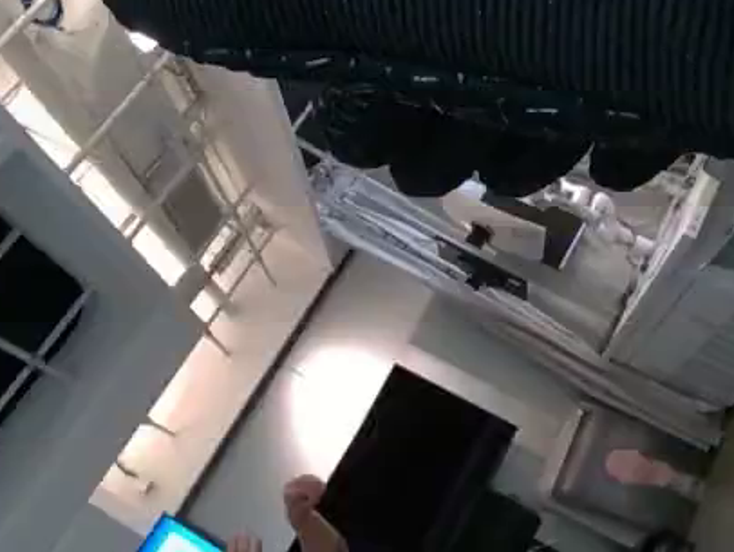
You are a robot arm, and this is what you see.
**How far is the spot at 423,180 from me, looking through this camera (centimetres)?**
13.5 cm

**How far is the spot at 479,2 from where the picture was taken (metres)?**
0.068 m

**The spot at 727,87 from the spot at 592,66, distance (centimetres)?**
1.2 cm

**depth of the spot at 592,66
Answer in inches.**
2.6 in

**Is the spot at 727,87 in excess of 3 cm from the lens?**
yes

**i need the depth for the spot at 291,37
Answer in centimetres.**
8.0 cm

